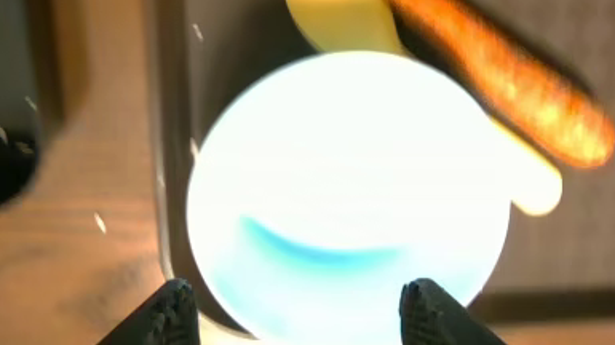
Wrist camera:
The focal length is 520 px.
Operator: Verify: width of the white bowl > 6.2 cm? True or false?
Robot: True
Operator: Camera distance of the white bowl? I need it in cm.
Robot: 23.9 cm
